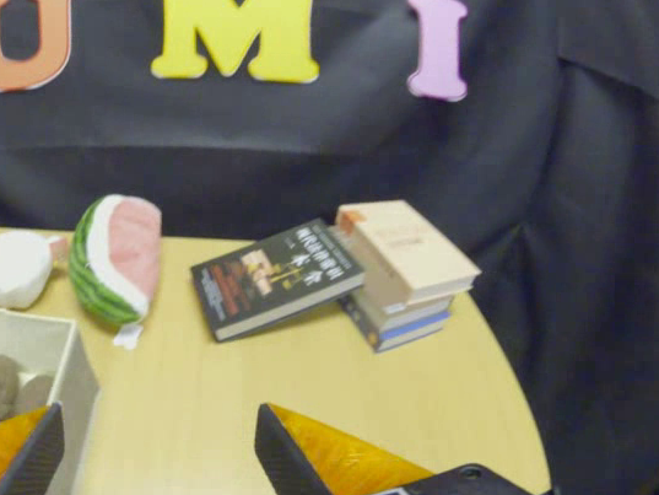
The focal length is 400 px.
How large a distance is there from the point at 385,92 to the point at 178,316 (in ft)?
2.31

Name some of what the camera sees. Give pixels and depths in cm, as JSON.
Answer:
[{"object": "storage box", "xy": [17, 350], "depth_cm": 35.2}]

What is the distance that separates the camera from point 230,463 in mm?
409

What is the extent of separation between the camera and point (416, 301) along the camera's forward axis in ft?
2.03

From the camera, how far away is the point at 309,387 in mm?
548

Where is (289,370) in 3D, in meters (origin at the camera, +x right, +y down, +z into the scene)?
(-0.050, 0.209, 0.570)

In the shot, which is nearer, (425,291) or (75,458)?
(75,458)

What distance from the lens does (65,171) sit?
2.384 feet

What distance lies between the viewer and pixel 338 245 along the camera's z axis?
68.4cm

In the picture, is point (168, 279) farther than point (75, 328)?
Yes

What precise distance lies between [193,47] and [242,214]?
0.45 meters

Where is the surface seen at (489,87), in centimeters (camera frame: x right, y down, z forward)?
(47.5, -45.5, 91.4)

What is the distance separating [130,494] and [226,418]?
6.81 inches

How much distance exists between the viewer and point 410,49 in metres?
0.81

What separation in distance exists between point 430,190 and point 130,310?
2.608 feet

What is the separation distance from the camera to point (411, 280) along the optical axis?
2.016 ft

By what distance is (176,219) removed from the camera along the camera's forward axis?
86.6 cm

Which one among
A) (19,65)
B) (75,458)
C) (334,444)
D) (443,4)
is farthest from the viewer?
(443,4)
